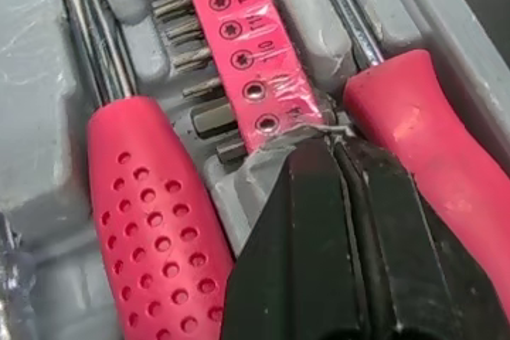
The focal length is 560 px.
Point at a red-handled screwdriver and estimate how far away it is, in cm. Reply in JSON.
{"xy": [167, 262], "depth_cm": 9.2}
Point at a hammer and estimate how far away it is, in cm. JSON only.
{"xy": [152, 208], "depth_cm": 9.6}
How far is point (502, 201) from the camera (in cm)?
8.5
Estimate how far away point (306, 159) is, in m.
0.085
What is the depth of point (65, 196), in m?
0.099
